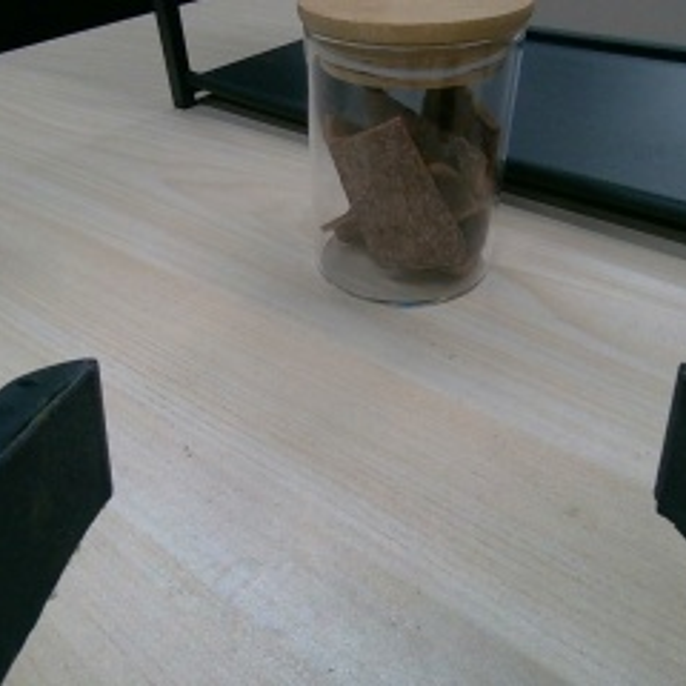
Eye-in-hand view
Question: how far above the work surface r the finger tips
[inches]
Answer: 1.9 inches

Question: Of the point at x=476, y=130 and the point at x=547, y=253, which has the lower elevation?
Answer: the point at x=547, y=253

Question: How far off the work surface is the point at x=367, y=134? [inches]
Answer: 2.3 inches

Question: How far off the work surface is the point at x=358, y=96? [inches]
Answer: 2.7 inches

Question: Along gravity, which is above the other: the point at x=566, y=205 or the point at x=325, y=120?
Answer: the point at x=325, y=120

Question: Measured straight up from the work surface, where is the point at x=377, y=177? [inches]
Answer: 1.7 inches

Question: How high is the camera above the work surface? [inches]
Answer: 5.0 inches

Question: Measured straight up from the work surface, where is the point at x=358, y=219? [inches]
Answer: 1.1 inches

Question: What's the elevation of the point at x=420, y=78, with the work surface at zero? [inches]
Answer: 2.9 inches

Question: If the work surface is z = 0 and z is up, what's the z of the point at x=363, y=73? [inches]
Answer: 2.9 inches

